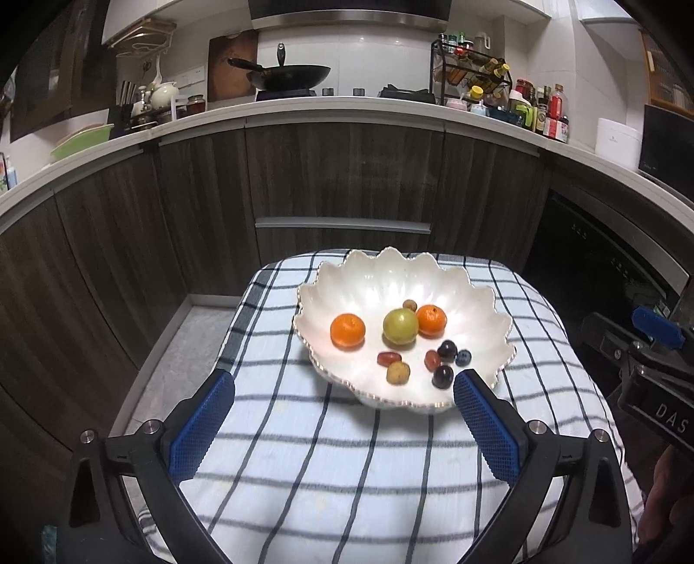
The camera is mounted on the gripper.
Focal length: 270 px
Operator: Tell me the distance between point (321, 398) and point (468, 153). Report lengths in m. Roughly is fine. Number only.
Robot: 0.76
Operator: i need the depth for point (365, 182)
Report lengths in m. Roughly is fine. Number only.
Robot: 0.74
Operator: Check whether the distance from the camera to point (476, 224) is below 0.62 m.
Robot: no
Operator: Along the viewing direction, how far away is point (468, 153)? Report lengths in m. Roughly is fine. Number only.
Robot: 0.65
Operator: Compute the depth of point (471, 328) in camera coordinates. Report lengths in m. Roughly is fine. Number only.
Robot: 0.35
